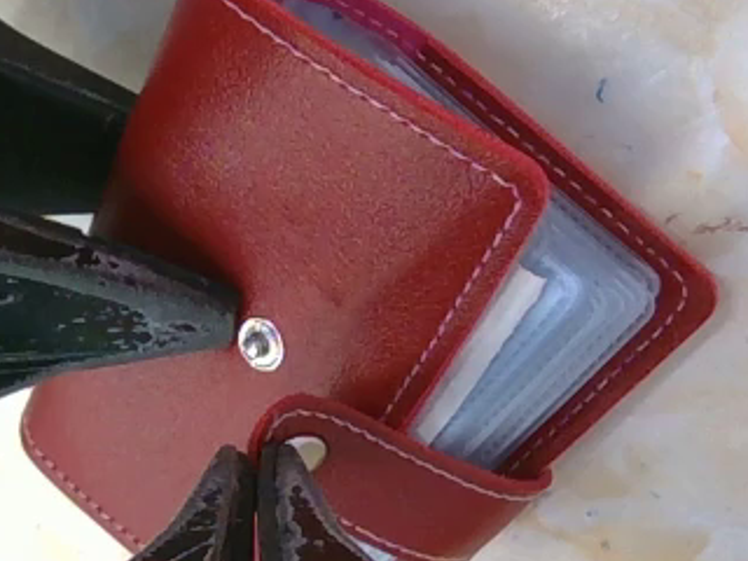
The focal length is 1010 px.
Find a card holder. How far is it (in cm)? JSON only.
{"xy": [473, 295], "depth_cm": 13.2}
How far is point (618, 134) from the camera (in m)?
0.15
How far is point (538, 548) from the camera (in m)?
0.18
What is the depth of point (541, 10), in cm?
14.5
